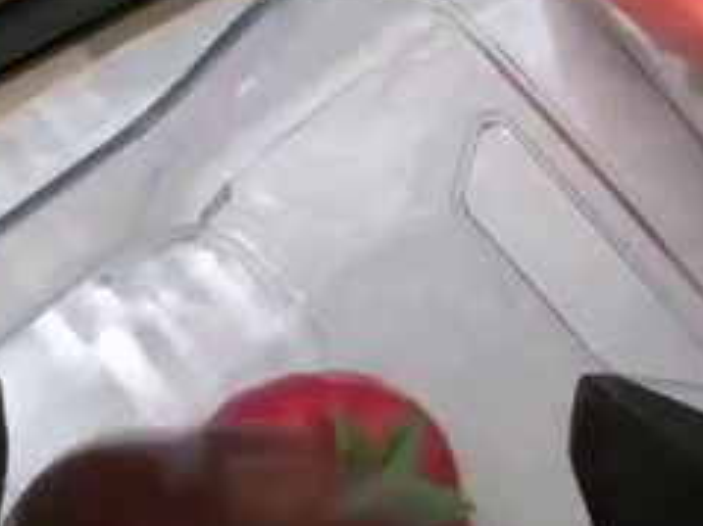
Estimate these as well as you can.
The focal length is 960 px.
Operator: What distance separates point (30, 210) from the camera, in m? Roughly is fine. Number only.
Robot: 0.26
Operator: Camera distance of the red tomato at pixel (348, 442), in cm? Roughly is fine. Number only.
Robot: 21
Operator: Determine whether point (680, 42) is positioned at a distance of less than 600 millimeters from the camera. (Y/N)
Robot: Y.
